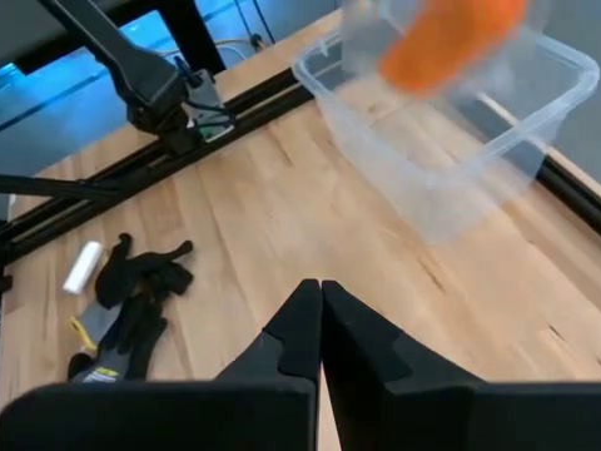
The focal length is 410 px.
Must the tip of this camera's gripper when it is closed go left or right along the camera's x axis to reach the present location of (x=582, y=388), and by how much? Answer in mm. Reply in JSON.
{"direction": "right", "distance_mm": 19}

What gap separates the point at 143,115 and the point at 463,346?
48.5 cm

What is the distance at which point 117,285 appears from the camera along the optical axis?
509mm

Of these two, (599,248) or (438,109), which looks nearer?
(599,248)

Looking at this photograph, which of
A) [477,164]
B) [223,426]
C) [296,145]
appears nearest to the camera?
[223,426]

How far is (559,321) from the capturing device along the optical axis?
1.273 ft

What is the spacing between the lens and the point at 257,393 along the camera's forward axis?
1.35 inches

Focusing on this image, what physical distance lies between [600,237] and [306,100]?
16.87 inches

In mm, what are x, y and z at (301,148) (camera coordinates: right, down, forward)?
(0, -113, 596)

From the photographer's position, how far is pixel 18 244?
629mm

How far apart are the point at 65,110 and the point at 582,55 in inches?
107.57

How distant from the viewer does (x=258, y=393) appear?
0.113 ft

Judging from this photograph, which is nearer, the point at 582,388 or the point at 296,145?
the point at 582,388

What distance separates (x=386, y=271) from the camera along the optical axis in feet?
1.509

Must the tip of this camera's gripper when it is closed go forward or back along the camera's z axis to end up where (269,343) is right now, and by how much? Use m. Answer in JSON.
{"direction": "back", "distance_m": 0.040}

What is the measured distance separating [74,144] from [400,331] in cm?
253.6

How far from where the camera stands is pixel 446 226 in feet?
1.450

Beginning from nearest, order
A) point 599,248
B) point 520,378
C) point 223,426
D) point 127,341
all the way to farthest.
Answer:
point 223,426 < point 520,378 < point 599,248 < point 127,341

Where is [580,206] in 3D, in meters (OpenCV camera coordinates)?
(0.289, -0.020, 0.430)

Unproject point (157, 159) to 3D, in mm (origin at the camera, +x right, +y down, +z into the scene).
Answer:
(-240, -110, 665)

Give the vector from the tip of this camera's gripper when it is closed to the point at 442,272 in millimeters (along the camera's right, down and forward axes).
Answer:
(147, 31, 333)

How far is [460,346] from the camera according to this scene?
399 millimetres

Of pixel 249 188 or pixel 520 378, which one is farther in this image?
pixel 249 188

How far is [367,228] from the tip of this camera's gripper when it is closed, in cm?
39.3

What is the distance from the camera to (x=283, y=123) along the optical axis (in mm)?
636

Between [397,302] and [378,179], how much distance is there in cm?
15.0

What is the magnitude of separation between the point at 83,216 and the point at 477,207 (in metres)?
0.570
